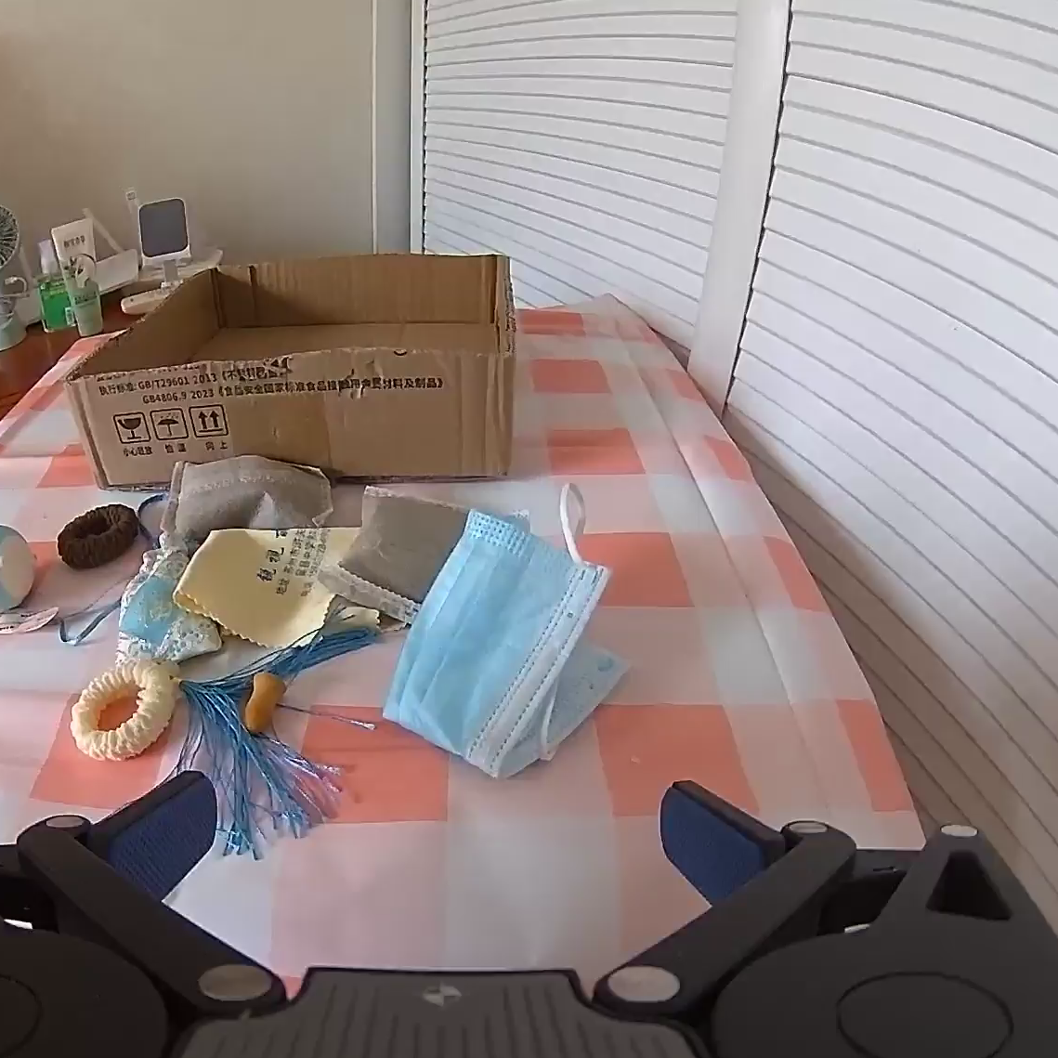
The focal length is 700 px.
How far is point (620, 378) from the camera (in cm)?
49.1
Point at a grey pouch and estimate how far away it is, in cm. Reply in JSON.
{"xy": [244, 489], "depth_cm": 34.1}
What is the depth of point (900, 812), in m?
0.226
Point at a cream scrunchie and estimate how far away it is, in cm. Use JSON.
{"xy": [151, 683], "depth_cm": 26.0}
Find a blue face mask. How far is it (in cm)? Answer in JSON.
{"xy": [498, 674], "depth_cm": 24.8}
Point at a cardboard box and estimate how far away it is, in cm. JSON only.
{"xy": [373, 364], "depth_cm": 33.2}
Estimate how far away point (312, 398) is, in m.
0.347
